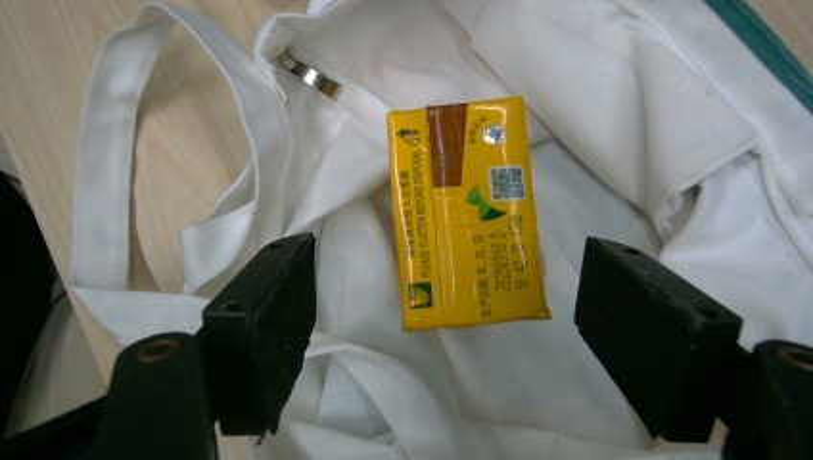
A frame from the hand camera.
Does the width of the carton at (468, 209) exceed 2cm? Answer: yep
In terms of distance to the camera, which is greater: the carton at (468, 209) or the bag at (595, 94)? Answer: the bag
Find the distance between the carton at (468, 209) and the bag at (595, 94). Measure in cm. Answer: 13.1cm
